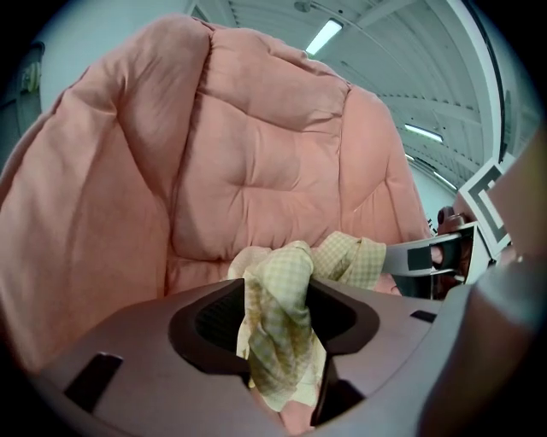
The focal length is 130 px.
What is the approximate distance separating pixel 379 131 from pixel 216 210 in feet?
1.40

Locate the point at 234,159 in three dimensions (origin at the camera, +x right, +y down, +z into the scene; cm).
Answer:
(-6.9, -10.2, 21.4)

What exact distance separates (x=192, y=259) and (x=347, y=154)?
415mm

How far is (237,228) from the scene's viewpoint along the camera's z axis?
0.23 meters

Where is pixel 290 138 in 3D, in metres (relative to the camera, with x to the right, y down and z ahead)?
(0.036, -0.171, 0.259)

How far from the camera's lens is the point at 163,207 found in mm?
154

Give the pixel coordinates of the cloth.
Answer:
[282, 332]

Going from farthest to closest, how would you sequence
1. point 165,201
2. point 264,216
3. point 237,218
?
point 264,216 → point 237,218 → point 165,201

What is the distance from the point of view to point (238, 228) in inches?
9.18

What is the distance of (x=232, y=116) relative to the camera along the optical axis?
19.6 centimetres

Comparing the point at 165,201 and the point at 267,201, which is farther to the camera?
the point at 267,201

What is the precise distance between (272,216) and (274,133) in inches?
6.87

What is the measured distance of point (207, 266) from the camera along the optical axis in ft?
0.68

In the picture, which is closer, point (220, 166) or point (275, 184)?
point (220, 166)

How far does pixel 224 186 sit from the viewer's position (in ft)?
0.70

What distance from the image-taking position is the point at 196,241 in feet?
0.62

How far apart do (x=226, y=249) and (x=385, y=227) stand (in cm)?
33.3

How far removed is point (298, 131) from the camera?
265 mm
